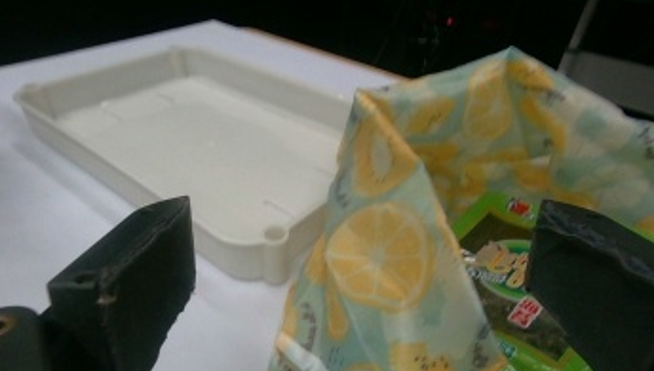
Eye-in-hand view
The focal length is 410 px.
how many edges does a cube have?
twelve edges
I'm trying to tell which is farther from the camera, the spot at (546, 63) or the lemon-print cloth bag at (392, 250).
the spot at (546, 63)
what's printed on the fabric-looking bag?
yellow citrus fruit and slices
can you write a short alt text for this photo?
a gripper's dark fingers near an open patterned bag with a green packet inside, beside an empty shallow tray on a white surface.
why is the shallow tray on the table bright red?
it's not red, the tray is an off-white colour.
